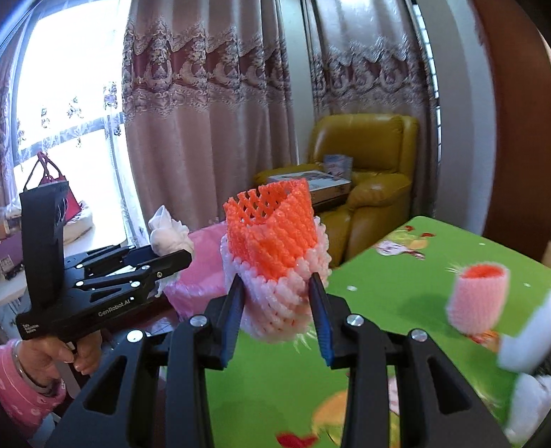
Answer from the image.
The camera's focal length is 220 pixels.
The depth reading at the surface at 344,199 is 124.5 cm.
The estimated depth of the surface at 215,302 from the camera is 8.8 cm.
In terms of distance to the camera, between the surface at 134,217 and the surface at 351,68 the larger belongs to the surface at 351,68.
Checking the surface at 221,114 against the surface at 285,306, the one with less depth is the surface at 285,306.
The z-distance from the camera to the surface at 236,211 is 12.6 cm.
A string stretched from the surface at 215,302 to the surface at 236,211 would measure 5.6 cm.
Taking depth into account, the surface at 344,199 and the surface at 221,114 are 92.2 cm apart.
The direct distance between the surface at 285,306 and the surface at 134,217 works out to 132.6 cm.
